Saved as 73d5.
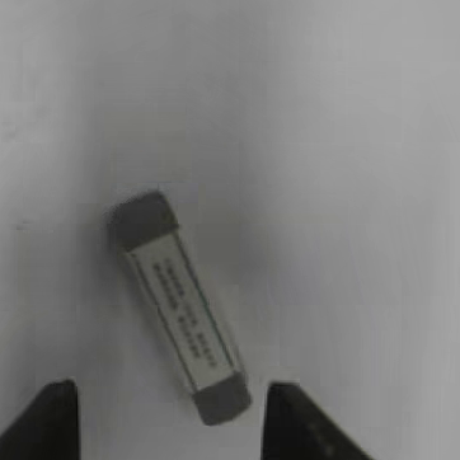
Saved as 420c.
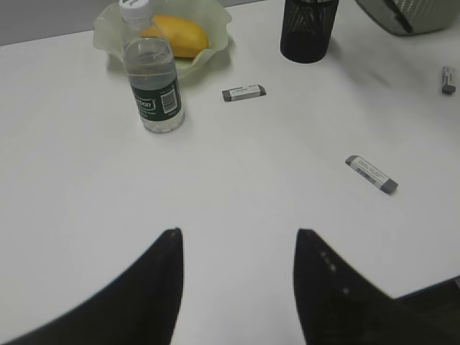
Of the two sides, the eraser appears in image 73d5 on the left.
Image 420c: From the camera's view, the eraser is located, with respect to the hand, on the right.
